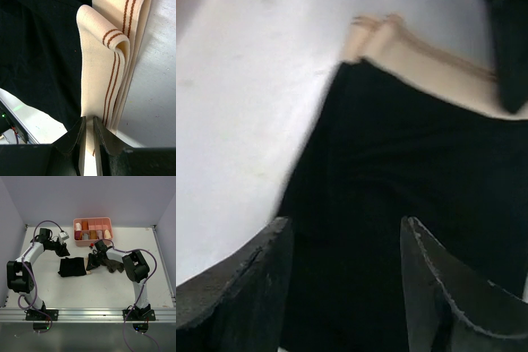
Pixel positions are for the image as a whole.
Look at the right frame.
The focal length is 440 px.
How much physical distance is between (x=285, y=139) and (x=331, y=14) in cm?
9.1

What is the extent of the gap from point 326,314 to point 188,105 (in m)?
0.150

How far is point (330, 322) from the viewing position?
0.879ft

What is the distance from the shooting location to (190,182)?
0.869 ft

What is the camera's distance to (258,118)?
0.275 meters

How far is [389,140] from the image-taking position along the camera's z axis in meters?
0.283

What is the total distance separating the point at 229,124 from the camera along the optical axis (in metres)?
0.272

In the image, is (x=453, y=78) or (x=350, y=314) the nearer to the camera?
(x=350, y=314)

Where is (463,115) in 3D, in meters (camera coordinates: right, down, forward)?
(0.076, -0.041, 0.292)

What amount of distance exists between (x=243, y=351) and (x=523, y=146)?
0.259 meters

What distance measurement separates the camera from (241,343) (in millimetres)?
83

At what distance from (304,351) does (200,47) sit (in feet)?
0.636

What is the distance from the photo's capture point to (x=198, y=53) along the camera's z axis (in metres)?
0.273

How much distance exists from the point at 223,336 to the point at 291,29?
24.5 centimetres

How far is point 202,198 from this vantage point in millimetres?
265

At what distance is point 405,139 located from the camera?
28.5 centimetres

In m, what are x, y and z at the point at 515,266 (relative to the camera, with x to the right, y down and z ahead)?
(0.107, 0.059, 0.287)

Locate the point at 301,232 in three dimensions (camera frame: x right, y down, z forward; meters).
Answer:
(-0.030, 0.034, 0.270)

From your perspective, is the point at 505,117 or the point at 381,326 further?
the point at 505,117

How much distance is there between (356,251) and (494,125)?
12.5cm
